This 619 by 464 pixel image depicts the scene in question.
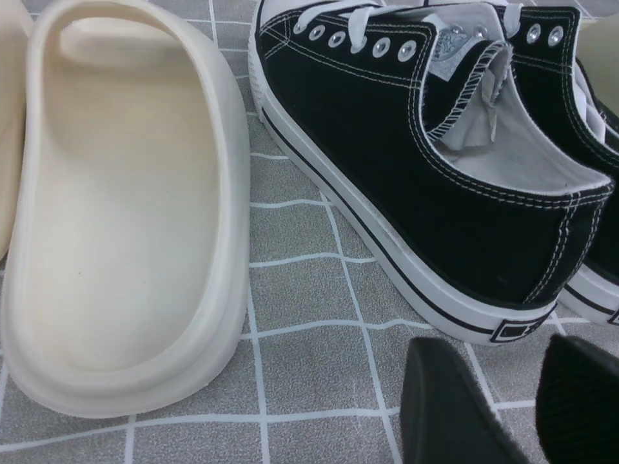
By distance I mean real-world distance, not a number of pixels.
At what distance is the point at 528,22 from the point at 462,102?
0.048 m

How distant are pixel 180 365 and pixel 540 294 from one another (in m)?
0.138

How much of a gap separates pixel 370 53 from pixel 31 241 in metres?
0.167

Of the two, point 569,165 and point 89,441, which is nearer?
point 89,441

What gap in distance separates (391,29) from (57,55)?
0.526 ft

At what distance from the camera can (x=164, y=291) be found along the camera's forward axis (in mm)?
221

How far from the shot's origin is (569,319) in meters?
0.277

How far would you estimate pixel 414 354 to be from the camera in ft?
0.360

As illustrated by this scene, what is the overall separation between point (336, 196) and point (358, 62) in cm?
6.6

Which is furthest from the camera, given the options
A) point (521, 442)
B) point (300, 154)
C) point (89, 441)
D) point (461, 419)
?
point (300, 154)

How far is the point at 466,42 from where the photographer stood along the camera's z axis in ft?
0.865

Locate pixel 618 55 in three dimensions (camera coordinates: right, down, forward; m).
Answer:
(0.194, -0.111, 0.384)

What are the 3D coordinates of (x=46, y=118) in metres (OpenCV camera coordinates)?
(-0.112, -0.049, 0.244)

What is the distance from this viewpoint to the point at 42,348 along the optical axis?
0.185 meters

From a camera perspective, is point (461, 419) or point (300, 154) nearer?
point (461, 419)

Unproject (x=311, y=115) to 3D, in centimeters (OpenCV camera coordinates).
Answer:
(0.1, -6.0, 29.9)

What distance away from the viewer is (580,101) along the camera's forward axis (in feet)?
0.877

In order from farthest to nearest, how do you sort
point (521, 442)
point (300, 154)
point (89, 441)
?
point (300, 154)
point (521, 442)
point (89, 441)

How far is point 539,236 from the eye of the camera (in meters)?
0.214

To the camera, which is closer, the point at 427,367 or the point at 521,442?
the point at 427,367

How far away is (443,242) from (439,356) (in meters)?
0.142

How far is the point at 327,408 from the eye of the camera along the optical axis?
0.724 ft

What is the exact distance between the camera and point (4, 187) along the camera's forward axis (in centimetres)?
23.5
